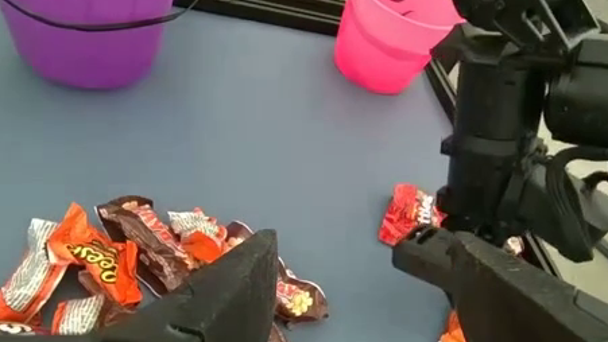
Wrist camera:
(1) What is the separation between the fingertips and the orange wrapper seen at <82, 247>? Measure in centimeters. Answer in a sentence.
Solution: The orange wrapper seen at <82, 247> sits 22.9 cm from the gripper's fingertips.
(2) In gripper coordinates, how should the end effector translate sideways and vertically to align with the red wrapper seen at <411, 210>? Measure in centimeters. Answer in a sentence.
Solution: Aligning the claw with the red wrapper seen at <411, 210> in the tool frame takes 7.1 cm to the right and 12.9 cm down.
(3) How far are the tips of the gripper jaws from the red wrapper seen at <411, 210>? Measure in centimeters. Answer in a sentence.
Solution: The red wrapper seen at <411, 210> lies roughly 32.3 cm from the fingertips.
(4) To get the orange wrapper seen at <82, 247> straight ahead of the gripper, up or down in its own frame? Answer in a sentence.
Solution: To aim directly at the orange wrapper seen at <82, 247>, the end effector must shift, in its own frame, down.
